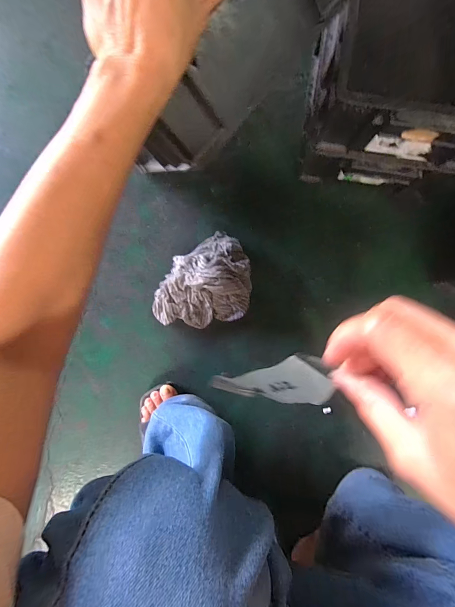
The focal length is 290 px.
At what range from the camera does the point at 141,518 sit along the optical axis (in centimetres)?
14.6

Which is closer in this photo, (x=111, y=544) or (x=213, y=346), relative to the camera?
(x=111, y=544)

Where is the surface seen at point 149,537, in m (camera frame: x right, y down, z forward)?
(-0.037, 0.111, 0.139)

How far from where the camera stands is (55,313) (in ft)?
0.642

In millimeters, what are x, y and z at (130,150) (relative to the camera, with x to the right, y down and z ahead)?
(-68, -107, 207)

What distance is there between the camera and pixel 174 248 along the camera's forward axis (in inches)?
21.71

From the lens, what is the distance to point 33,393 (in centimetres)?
18.1

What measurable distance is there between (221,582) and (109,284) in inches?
19.42

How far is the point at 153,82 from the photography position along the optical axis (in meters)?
0.199

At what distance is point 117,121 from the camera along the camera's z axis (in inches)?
7.58

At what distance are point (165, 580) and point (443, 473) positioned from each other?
125 millimetres

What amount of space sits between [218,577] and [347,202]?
22.95 inches

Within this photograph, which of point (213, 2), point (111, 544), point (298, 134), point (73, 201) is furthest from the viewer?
point (298, 134)

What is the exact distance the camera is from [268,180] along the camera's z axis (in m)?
0.537

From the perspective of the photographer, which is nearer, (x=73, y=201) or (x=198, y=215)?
(x=73, y=201)

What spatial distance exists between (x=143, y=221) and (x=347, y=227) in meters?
0.386

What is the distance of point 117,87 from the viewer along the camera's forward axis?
19.3cm

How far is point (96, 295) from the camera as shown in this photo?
0.546 metres

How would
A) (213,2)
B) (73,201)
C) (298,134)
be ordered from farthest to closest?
(298,134) > (213,2) > (73,201)

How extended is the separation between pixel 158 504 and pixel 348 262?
524mm

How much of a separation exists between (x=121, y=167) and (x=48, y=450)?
54.5 cm

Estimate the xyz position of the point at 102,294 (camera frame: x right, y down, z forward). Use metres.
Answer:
(-0.234, -0.016, 0.548)

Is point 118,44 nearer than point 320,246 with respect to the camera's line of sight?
Yes
